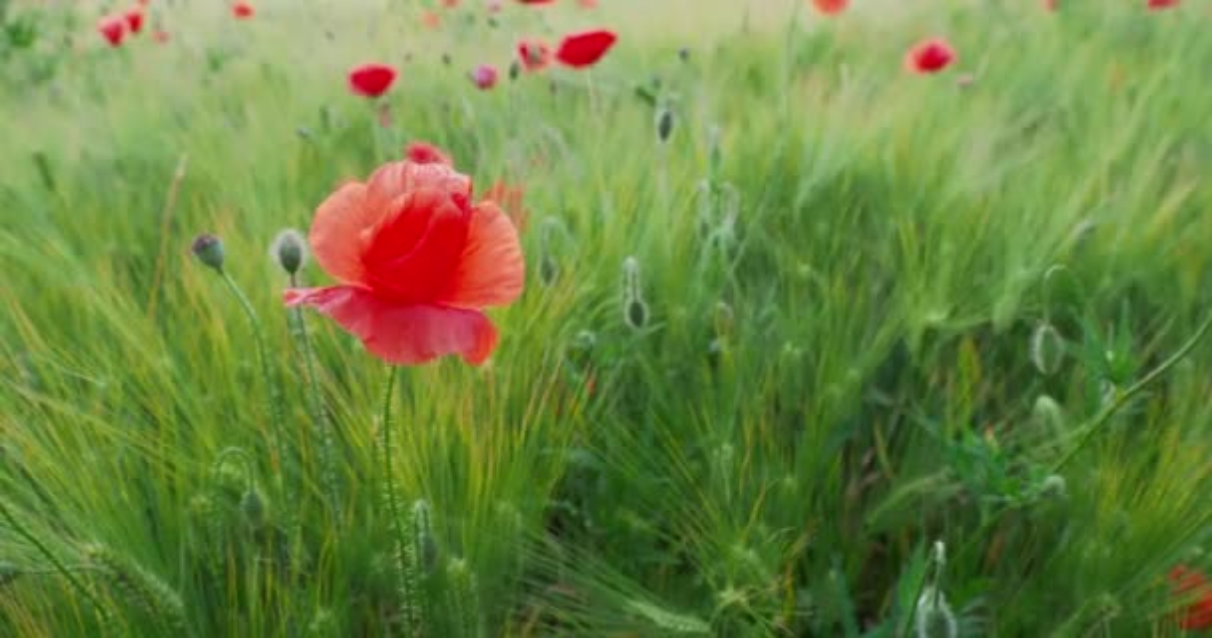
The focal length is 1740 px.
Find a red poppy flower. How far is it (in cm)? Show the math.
Pixel: (415, 264)
Edge pixels: (313, 222), (511, 302)
Apparent span = sqrt((511 - 313)**2 + (302 - 222)**2) = 214 px
Real span ~ 7.0 cm
Distance = focal length * real span / apparent span = 1740 * 7.0 / 214 = 56.9 cm
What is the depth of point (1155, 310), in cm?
86.1
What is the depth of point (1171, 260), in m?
0.850
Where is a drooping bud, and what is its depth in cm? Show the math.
Pixel: (632, 296)
Edge pixels: (628, 258), (636, 329)
Apparent span = sqrt((636 - 628)**2 + (329 - 258)**2) = 71 px
Real span ~ 3.2 cm
Distance = focal length * real span / apparent span = 1740 * 3.2 / 71 = 78.4 cm
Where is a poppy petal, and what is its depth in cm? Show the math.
Pixel: (403, 325)
Edge pixels: (286, 298), (495, 347)
Apparent span = sqrt((495 - 286)**2 + (347 - 298)**2) = 215 px
Real span ~ 7.0 cm
Distance = focal length * real span / apparent span = 1740 * 7.0 / 215 = 56.7 cm
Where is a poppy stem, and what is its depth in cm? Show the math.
Pixel: (317, 411)
Edge pixels: (292, 276), (337, 525)
Apparent span = sqrt((337 - 292)**2 + (525 - 276)**2) = 253 px
Real span ~ 9.3 cm
Distance = focal length * real span / apparent span = 1740 * 9.3 / 253 = 64.0 cm
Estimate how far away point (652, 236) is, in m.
0.846
